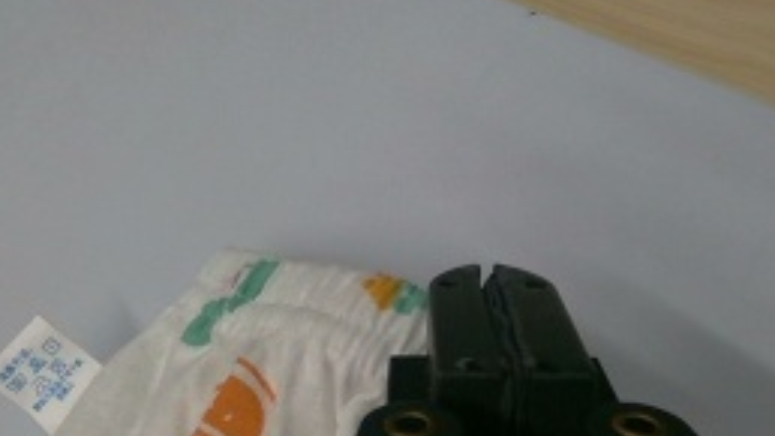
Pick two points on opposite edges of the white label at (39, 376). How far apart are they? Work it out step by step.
Physical size ≈ 2.3 cm
Endpoints: (17, 403), (69, 341)
Size in the image = sqrt((69 - 17)^2 + (403 - 341)^2) = 81 px
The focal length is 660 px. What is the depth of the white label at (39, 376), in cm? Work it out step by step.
Distance = focal length * physical size / size in the image = 660 * 2.3 / 81 = 18.7 cm
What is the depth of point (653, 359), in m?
0.15
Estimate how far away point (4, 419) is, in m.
0.19
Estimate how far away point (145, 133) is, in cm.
23.6
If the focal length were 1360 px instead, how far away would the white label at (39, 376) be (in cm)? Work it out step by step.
Distance = focal length * physical size / size in the image = 1360 * 2.3 / 81 = 38.6 cm
